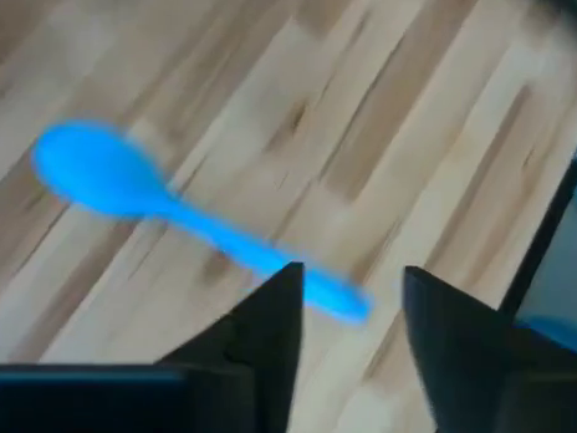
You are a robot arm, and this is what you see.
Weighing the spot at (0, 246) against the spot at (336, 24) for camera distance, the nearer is the spot at (0, 246).
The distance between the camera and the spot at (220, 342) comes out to 6.5 centimetres.
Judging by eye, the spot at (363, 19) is 35.1 centimetres from the camera.
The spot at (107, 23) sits 30.0 centimetres from the camera.
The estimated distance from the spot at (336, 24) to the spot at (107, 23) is 18.0 centimetres.
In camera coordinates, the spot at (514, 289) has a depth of 38.3 centimetres.
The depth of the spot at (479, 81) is 38.1 centimetres.
